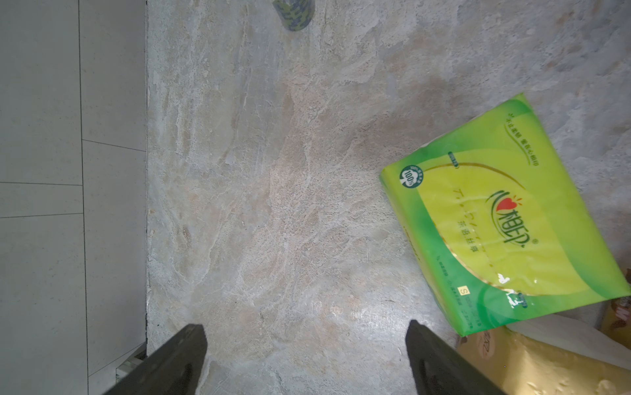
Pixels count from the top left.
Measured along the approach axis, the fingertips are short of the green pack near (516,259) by 4.9 cm.
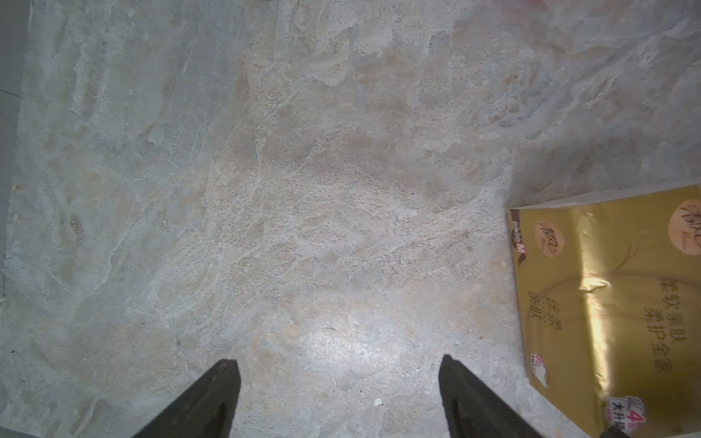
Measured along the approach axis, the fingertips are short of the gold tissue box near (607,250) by 6.5 cm.
